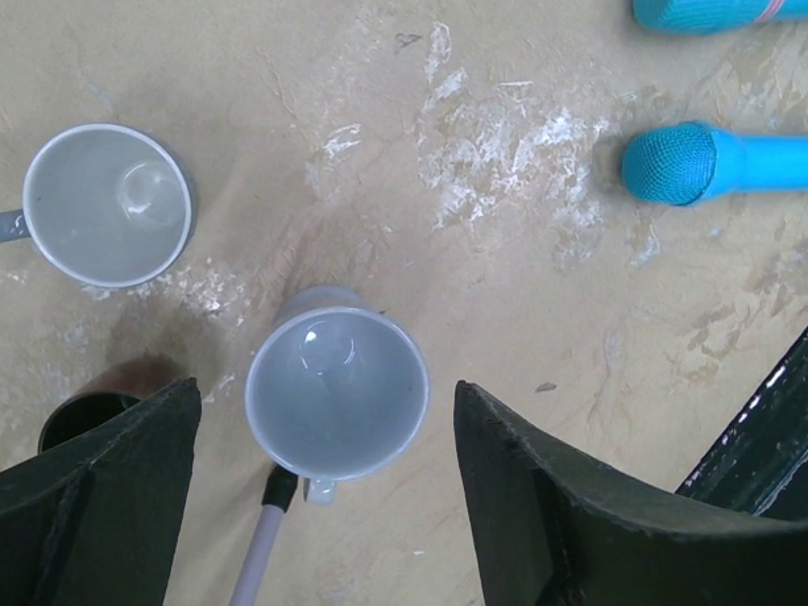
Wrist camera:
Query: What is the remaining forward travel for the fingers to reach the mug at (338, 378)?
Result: 10.7 cm
